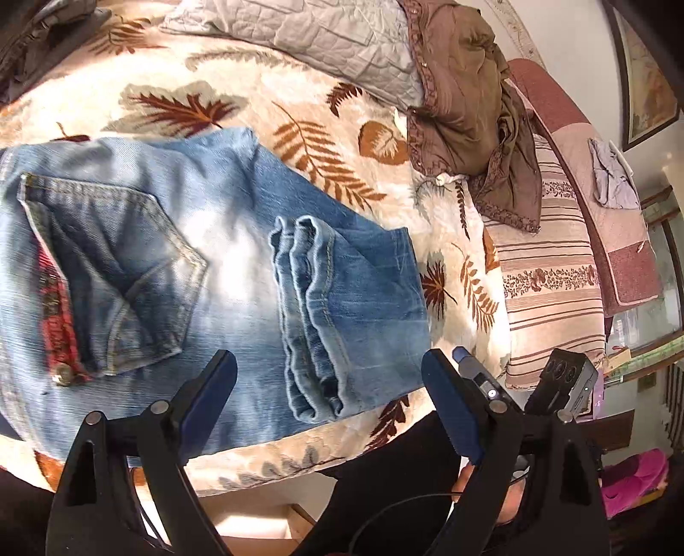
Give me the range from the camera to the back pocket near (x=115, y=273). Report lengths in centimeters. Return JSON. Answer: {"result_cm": 11.0}
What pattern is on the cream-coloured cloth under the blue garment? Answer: It has a pattern of leaves in brown, dark red and grey tones.
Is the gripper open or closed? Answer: The gripper is open, with its two fingers spread apart.
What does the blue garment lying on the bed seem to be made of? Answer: It seems to be made of denim.
